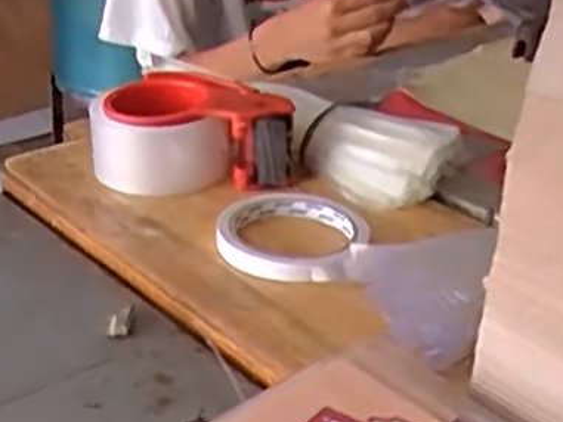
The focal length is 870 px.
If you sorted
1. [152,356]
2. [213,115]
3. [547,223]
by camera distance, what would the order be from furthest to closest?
[213,115] > [152,356] > [547,223]

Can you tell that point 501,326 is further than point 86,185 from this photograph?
No

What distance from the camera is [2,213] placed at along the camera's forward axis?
592 millimetres

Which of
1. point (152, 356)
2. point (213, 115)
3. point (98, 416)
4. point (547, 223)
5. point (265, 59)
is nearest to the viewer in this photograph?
point (547, 223)

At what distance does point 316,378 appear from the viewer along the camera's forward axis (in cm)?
37.8

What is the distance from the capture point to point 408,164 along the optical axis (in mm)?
598

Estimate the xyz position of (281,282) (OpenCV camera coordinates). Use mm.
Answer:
(0, 42, 515)

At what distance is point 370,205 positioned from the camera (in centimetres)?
61.1

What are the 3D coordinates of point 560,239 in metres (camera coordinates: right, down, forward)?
(0.106, 0.011, 0.340)

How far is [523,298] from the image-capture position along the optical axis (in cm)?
36.3

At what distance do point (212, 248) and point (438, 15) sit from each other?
1.900 feet

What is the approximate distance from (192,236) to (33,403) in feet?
0.58

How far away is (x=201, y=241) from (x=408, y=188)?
0.15m

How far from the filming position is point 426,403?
0.37 metres

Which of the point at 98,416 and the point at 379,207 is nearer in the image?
the point at 98,416

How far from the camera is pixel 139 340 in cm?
47.1

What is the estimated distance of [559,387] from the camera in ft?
1.19

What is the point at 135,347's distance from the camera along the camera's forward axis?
0.47 meters

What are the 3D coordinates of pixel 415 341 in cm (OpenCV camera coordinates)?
(6.9, 6.7, 45.1)

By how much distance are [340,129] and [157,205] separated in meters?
0.15

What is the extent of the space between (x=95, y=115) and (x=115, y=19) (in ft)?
1.86

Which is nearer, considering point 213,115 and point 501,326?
point 501,326

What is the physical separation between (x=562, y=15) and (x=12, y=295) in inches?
13.44
